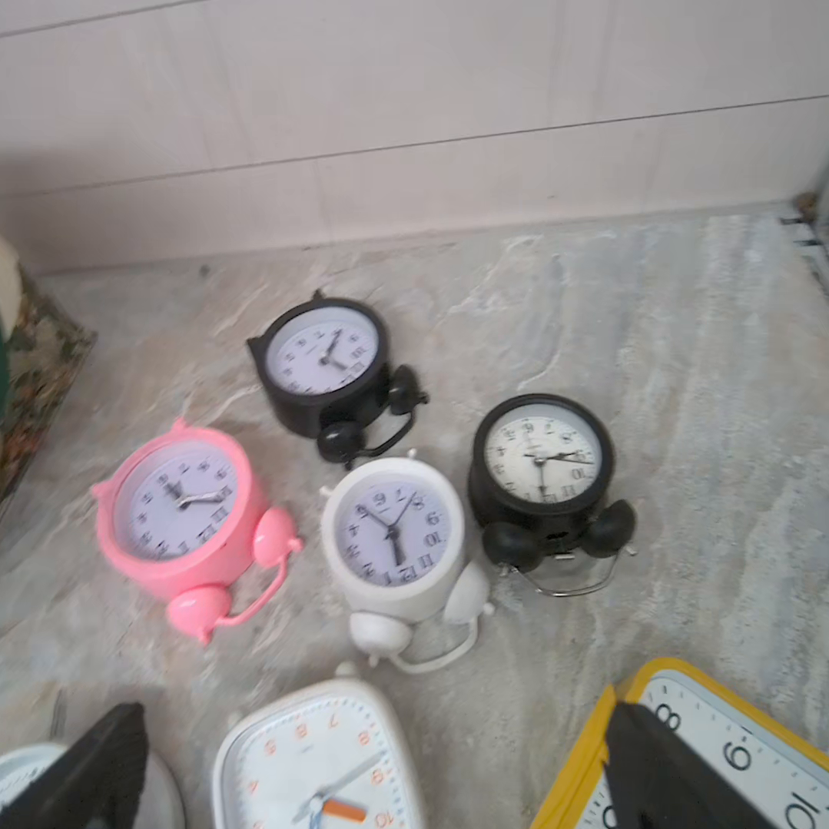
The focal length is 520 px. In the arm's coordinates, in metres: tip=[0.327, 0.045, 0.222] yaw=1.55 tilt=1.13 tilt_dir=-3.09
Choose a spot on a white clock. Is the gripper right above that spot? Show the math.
White clock: at (315, 770)
Where the gripper would land: (446, 809)
Error right in the image ≈ -0.061 m
Error up in the image ≈ 0.013 m
Image right, in the arm's axes = (cos(yaw), sin(yaw)) = (cos(1.55), sin(1.55)) = (0.021, 1.000)
Image up, in the arm's axes = (-sin(yaw), cos(yaw)) = (-1.000, 0.021)
Move = error right · image right + error up · image up = -0.061 · (0.021, 1.000) + 0.013 · (-1.000, 0.021) = (-0.014, -0.061) m
Goal = tip + move = (0.327, 0.045) + (-0.014, -0.061) = (0.313, -0.016) m
Length of the move = √((-0.014)² + (-0.061)²) = 0.063 m
Lined up (within 0.02 m)? 0.063 ≥ 0.02, so no
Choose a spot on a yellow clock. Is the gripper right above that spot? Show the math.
Yellow clock: at (801, 790)
Where the gripper would land: (446, 809)
Error right in the image ≈ 0.162 m
Error up in the image ≈ 0.005 m
Image right, in the arm's axes = (cos(yaw), sin(yaw)) = (cos(1.55), sin(1.55)) = (0.021, 1.000)
Image up, in the arm's axes = (-sin(yaw), cos(yaw)) = (-1.000, 0.021)
Move = error right · image right + error up · image up = 0.162 · (0.021, 1.000) + 0.005 · (-1.000, 0.021) = (-0.002, 0.162) m
Goal = tip + move = (0.327, 0.045) + (-0.002, 0.162) = (0.325, 0.207) m
Length of the move = √((-0.002)² + 0.162²) = 0.162 m
Lined up (within 0.02 m)? 0.162 ≥ 0.02, so no
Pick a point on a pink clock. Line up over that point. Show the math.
Pink clock: at (187, 517)
Where the gripper would land: (446, 809)
Error right in the image ≈ -0.162 m
Error up in the image ≈ 0.149 m
Image right, in the arm's axes = (cos(yaw), sin(yaw)) = (cos(1.55), sin(1.55)) = (0.021, 1.000)
Image up, in the arm's axes = (-sin(yaw), cos(yaw)) = (-1.000, 0.021)
Move = error right · image right + error up · image up = -0.162 · (0.021, 1.000) + 0.149 · (-1.000, 0.021) = (-0.152, -0.159) m
Goal = tip + move = (0.327, 0.045) + (-0.152, -0.159) = (0.175, -0.114) m
Length of the move = √((-0.152)² + (-0.159)²) = 0.220 m
Lined up before the move (within 0.02 m)? 0.220 ≥ 0.02, so no
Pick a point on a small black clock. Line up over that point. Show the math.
Small black clock: at (330, 382)
Where the gripper would land: (446, 809)
Error right in the image ≈ -0.070 m
Error up in the image ≈ 0.249 m
Image right, in the arm's axes = (cos(yaw), sin(yaw)) = (cos(1.55), sin(1.55)) = (0.021, 1.000)
Image up, in the arm's axes = (-sin(yaw), cos(yaw)) = (-1.000, 0.021)
Move = error right · image right + error up · image up = -0.070 · (0.021, 1.000) + 0.249 · (-1.000, 0.021) = (-0.250, -0.065) m
Goal = tip + move = (0.327, 0.045) + (-0.250, -0.065) = (0.077, -0.020) m
Length of the move = √((-0.250)² + (-0.065)²) = 0.258 m
Lined up before the move (within 0.02 m)? 0.258 ≥ 0.02, so no
